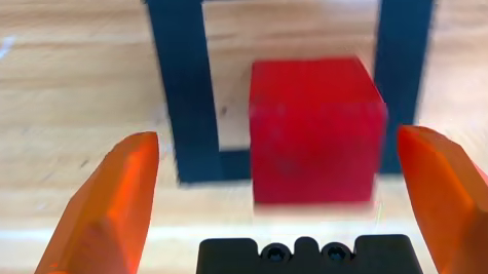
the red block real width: 1.6 inches
